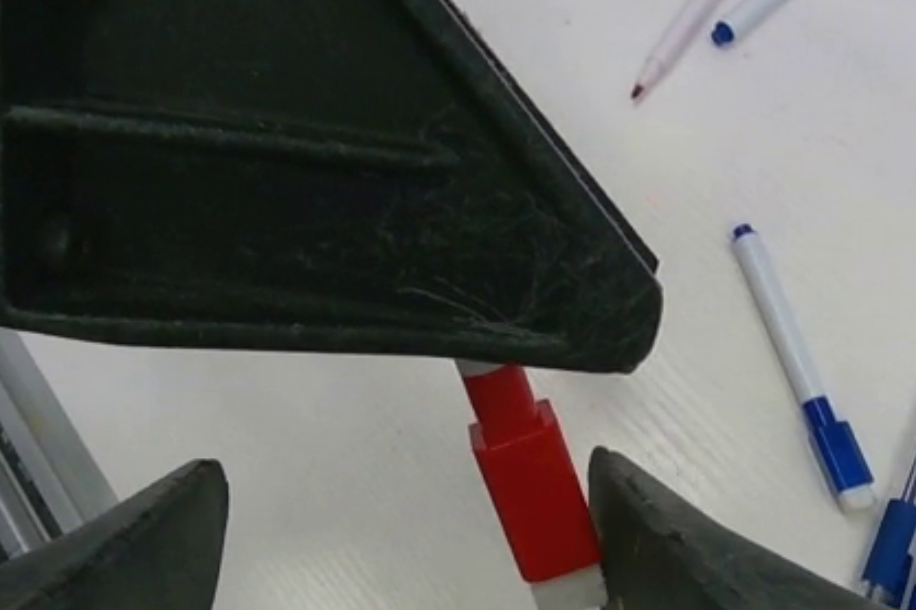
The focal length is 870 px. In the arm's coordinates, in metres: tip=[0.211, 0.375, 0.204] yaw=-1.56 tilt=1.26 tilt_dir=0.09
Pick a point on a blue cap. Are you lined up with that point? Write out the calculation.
Blue cap: at (833, 439)
Going straight down, the gripper lands at: (404, 475)
Gap right in the picture ≈ 0.103 m
Gap up in the picture ≈ 0.045 m
Picture right, in the arm's axes = (cos(yaw), sin(yaw)) = (cos(-1.56), sin(-1.56)) = (0.011, -1.000)
Picture up, in the arm's axes = (-sin(yaw), cos(yaw)) = (1.000, 0.011)
Move = gap right * picture right + gap up * picture up = 0.103 * (0.011, -1.000) + 0.045 * (1.000, 0.011) = (0.046, -0.103) m
Goal = tip + move = (0.211, 0.375) + (0.046, -0.103) = (0.257, 0.272) m
Length of the move = sqrt(0.046^2 + (-0.103)^2) = 0.113 m
Lined up (within 0.02 m)? 0.113 >= 0.02, so no
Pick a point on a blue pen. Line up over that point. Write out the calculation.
Blue pen: at (886, 567)
Going straight down, the gripper lands at: (404, 475)
Gap right in the picture ≈ 0.114 m
Gap up in the picture ≈ 0.003 m
Picture right, in the arm's axes = (cos(yaw), sin(yaw)) = (cos(-1.56), sin(-1.56)) = (0.011, -1.000)
Picture up, in the arm's axes = (-sin(yaw), cos(yaw)) = (1.000, 0.011)
Move = gap right * picture right + gap up * picture up = 0.114 * (0.011, -1.000) + 0.003 * (1.000, 0.011) = (0.004, -0.114) m
Goal = tip + move = (0.211, 0.375) + (0.004, -0.114) = (0.215, 0.261) m
Length of the move = sqrt(0.004^2 + (-0.114)^2) = 0.114 m
Lined up to begin with (within 0.02 m)? 0.114 >= 0.02, so no
